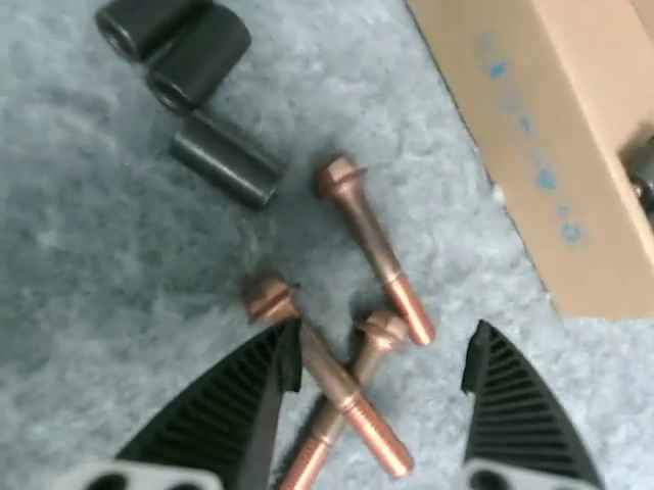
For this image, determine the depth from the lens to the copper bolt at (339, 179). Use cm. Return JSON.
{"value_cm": 15.8}
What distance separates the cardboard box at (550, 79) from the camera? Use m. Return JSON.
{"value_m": 0.156}
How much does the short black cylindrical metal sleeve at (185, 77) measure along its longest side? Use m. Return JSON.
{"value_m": 0.037}
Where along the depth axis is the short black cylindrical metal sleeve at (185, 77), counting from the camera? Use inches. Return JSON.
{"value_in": 5.5}
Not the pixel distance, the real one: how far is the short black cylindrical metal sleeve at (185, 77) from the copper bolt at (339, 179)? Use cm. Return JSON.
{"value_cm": 5.8}
